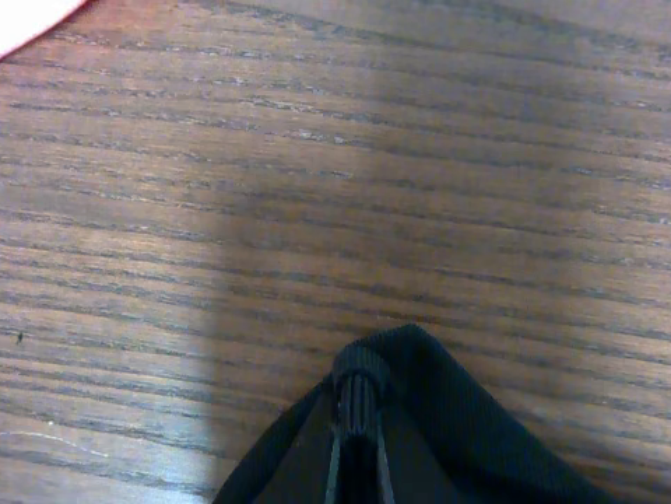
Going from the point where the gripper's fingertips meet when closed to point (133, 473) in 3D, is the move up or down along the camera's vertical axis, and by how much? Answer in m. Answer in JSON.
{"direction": "down", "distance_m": 0.017}

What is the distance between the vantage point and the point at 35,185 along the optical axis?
108 millimetres

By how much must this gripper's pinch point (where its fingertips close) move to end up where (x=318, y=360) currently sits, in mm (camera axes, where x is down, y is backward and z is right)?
(-10, -7, -6)

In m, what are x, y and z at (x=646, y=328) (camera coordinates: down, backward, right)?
(0.017, -0.097, 0.068)

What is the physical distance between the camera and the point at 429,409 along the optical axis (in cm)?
9.7

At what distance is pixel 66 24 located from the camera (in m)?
0.107

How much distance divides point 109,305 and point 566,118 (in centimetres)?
11.2

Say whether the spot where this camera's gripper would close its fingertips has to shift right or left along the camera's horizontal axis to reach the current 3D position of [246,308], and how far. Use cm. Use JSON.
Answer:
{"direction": "left", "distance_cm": 2.2}

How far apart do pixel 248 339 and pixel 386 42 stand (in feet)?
0.242

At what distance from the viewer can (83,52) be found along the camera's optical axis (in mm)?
107

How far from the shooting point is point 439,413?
97 mm

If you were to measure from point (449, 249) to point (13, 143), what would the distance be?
104 mm

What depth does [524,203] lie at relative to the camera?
99 millimetres

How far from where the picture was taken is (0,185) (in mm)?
108

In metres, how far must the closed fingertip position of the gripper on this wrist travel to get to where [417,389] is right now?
0.017

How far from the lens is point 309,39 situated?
0.103m

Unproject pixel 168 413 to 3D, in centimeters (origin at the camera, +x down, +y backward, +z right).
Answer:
(3.7, -10.4, -3.8)

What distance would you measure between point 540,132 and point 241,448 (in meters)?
0.098

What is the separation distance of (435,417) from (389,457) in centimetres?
3.6

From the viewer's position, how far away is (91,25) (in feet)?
0.351

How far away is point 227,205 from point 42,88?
0.052 metres

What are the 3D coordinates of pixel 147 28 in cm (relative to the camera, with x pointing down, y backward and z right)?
(-5.2, -10.6, -4.4)
